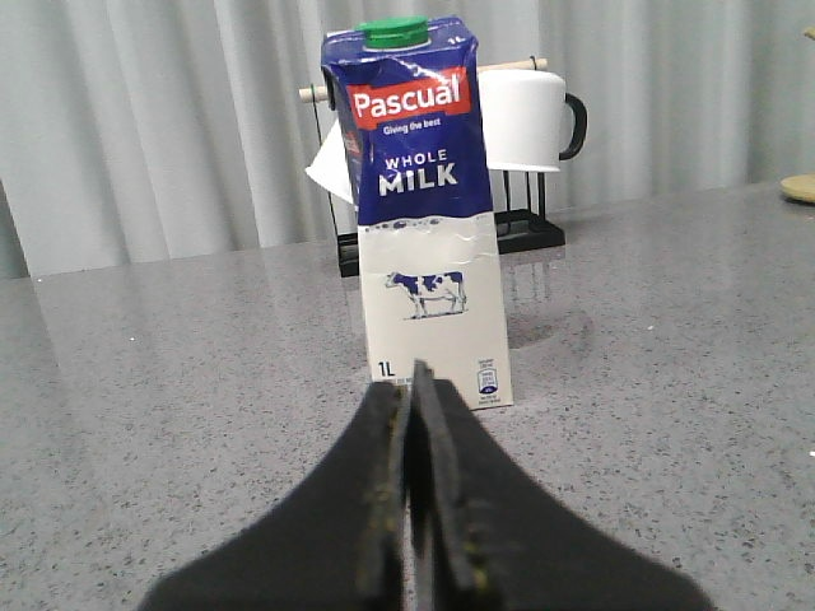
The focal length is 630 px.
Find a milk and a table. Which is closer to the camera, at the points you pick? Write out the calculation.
Milk: pixel (423, 217), depth ≈ 30.1 cm
Table: pixel (153, 382), depth ≈ 43.1 cm
Comparison: 30.1 < 43.1
Answer: milk
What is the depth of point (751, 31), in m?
0.743
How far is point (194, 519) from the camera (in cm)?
28.2
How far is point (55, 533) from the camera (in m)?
0.285
